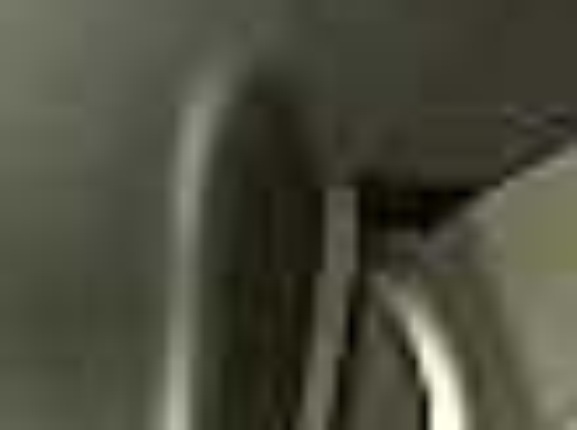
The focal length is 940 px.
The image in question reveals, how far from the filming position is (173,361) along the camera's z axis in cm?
30.6

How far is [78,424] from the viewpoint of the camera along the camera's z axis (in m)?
0.294

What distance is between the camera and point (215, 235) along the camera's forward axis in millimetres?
307

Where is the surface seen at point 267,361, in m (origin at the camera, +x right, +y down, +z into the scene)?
(-0.007, 0.046, 0.297)

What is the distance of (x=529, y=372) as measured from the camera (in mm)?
255

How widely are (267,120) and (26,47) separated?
8.0cm

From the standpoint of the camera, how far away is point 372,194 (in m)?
0.384

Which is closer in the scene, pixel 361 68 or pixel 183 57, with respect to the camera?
pixel 183 57

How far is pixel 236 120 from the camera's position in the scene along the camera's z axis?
0.311m

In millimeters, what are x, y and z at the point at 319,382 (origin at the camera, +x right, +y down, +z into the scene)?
(9, 51, 289)

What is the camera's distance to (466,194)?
1.328 ft

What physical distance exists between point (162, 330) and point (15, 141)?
78 millimetres

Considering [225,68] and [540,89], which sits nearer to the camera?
[225,68]

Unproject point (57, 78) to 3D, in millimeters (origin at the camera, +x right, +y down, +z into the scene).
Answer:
(-73, -43, 292)

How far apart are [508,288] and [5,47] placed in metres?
0.163

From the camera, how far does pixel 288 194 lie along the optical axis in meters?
0.297

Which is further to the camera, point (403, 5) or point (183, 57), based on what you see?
point (403, 5)

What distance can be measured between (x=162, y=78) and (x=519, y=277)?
0.127 m

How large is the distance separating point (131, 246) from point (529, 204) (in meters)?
0.120

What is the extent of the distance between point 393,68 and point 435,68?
1.9 cm

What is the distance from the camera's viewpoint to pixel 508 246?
26.6 cm
